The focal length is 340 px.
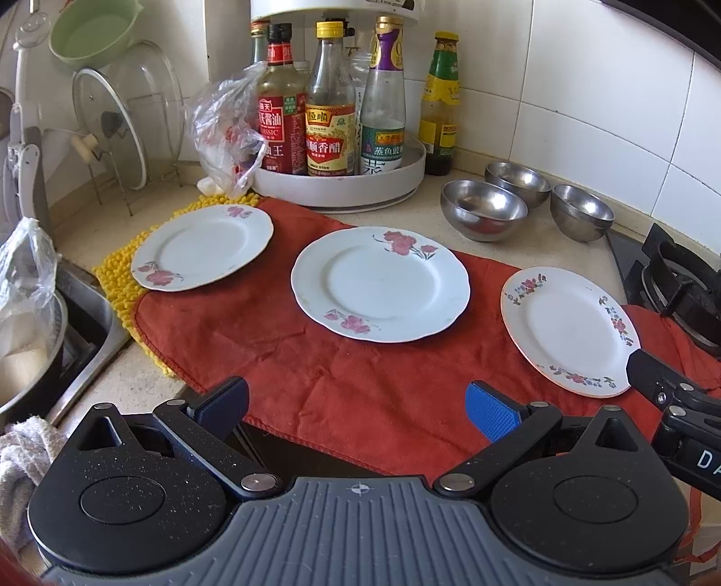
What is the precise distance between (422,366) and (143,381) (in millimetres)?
246

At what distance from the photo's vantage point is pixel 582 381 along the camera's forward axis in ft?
0.792

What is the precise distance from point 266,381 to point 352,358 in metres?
0.072

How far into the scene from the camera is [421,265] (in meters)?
0.359

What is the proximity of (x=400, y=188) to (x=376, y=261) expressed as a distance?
15.8cm

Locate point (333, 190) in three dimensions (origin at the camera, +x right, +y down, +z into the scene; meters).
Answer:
(-0.032, -0.147, 0.422)

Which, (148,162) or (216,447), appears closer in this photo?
(216,447)

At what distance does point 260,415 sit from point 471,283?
0.247m

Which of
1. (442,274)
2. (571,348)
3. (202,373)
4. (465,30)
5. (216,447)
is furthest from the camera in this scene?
(465,30)

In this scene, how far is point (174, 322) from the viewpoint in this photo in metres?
0.270

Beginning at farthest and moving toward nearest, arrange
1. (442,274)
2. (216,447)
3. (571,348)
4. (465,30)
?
(465,30) > (442,274) > (571,348) > (216,447)

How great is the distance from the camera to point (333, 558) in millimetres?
41

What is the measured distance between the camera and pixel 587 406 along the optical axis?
234 millimetres

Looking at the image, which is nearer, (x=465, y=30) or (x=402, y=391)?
(x=402, y=391)

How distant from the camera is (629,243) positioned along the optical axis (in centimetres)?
44.3

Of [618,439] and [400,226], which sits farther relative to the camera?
[400,226]

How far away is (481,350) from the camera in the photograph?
0.282 m

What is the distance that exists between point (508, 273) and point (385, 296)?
0.154 m

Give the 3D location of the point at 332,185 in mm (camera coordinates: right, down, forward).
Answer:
(-34, -152, 416)

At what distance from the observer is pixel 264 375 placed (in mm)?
256

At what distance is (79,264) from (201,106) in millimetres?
293

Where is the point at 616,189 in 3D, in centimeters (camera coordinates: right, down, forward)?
(49.9, -22.1, 48.1)

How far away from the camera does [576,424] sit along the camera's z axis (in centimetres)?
8.2
